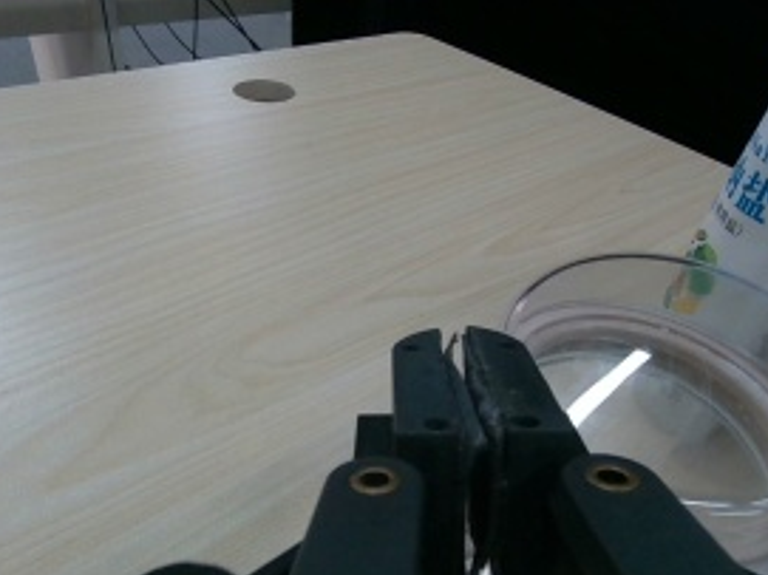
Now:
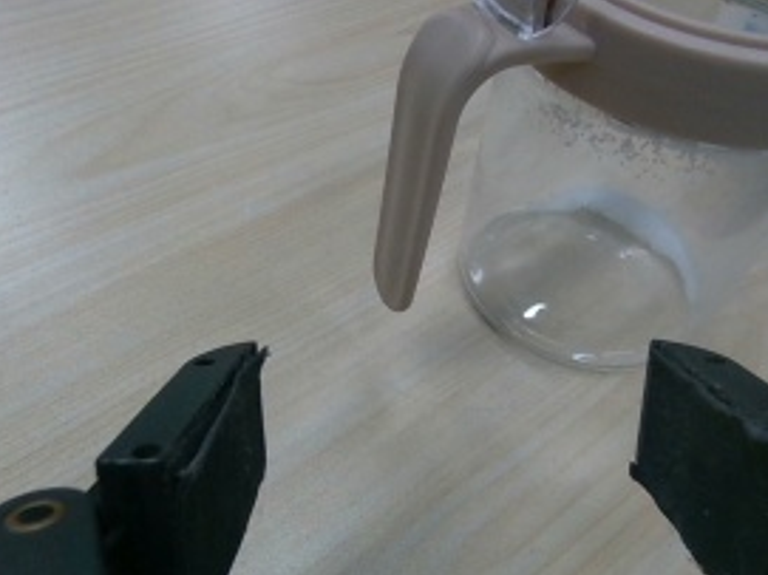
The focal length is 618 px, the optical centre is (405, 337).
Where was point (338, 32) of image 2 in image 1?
[308, 300]
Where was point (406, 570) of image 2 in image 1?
out of view
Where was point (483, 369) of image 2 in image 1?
out of view
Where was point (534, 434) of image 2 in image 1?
out of view
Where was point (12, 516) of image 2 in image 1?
on the gripper
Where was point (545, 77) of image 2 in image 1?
hidden
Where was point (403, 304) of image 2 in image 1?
out of view
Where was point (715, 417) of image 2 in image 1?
on the gripper
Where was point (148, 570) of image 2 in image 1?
on the gripper
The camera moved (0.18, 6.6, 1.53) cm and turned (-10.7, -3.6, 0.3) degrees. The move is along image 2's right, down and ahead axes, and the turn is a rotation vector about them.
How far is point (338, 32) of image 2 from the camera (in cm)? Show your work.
Same point in image 1: (308, 300)
Lens distortion: small
Without the rotation = (308, 300) rotated by (10.7, 3.6, -0.3) degrees = (345, 183)
Parallax in y = 183 - 32 = 151 px
Pixels from centre = 183 - 337 = -154 px
Depth = (focal length * move down - pixels from centre * move ahead) / parallax = (618 * 6.6 - (-154) * 1.53) / 151 = (4078.8 - (-235.62)) / 151 = 4314.42 / 151 = 28.6 cm
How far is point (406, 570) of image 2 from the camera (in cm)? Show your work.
Same point in image 1: out of view, so can't triangulate
Depth by eye ≈ 13.6 cm
